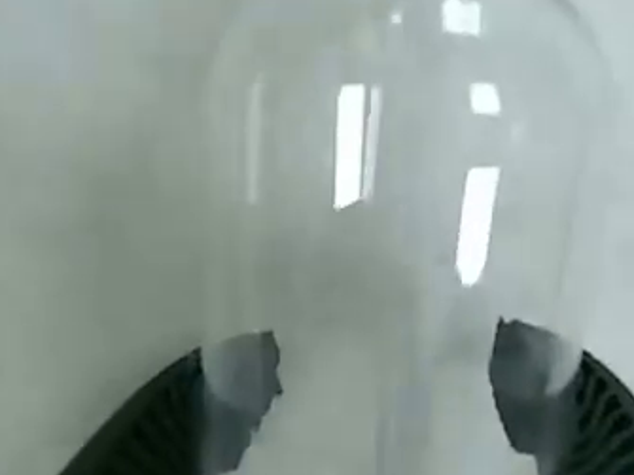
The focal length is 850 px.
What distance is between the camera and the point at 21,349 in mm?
122

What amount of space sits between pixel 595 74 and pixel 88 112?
0.07 metres

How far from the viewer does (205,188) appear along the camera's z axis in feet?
0.40

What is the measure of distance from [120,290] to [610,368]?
7.5cm

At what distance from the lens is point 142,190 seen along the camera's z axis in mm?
120

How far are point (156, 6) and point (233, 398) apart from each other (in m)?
0.06

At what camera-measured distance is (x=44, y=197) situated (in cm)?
11.9

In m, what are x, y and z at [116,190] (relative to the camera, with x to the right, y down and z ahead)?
(-0.027, -0.006, 0.120)

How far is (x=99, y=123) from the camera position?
11.8 centimetres

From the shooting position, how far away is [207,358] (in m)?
0.13

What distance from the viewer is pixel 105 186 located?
0.12 m

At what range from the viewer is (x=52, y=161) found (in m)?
0.12

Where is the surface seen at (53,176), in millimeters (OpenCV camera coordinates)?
(-35, -8, 119)
